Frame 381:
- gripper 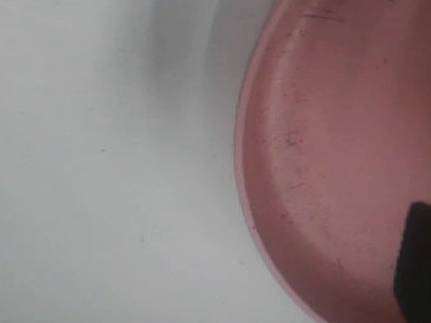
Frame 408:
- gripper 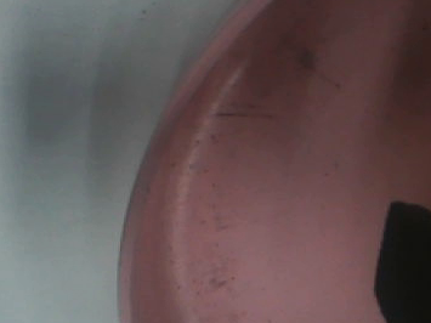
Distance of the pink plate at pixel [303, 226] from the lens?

17.1 cm

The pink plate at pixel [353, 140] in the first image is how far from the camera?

25.0 cm

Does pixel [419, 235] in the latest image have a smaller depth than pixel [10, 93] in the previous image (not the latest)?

yes

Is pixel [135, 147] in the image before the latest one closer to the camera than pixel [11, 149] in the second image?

no

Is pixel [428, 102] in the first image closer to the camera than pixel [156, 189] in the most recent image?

no

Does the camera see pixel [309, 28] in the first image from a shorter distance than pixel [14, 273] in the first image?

yes

